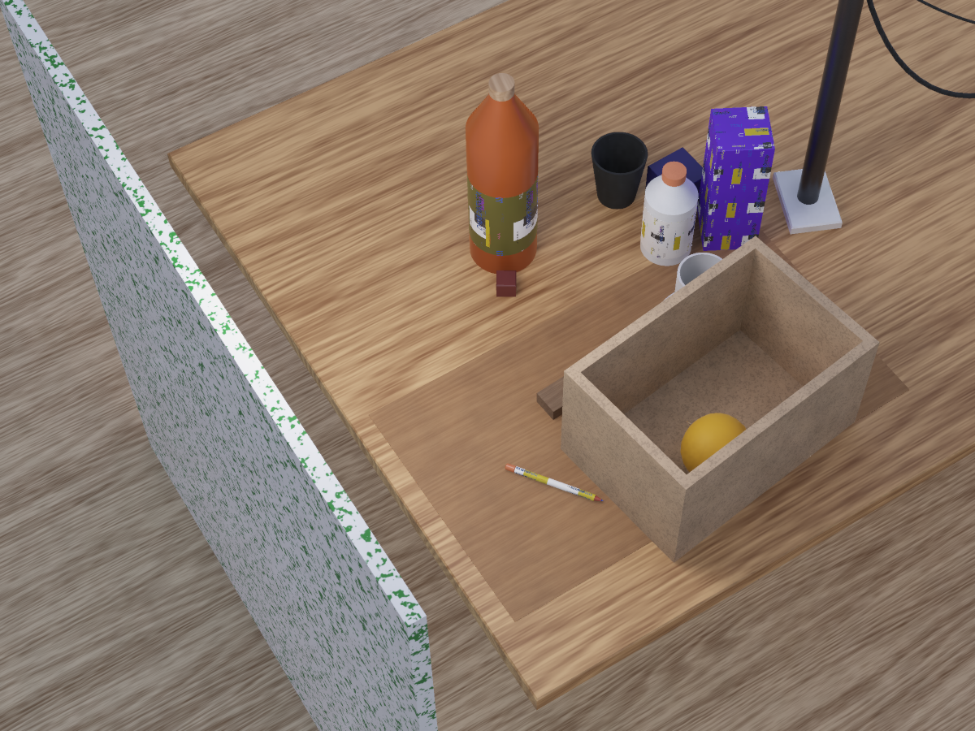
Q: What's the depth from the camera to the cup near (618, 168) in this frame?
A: 2.28 m
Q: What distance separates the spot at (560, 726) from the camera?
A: 2.56 m
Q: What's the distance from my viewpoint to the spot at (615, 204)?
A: 2.26 m
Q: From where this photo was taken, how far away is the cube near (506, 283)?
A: 2.17 m
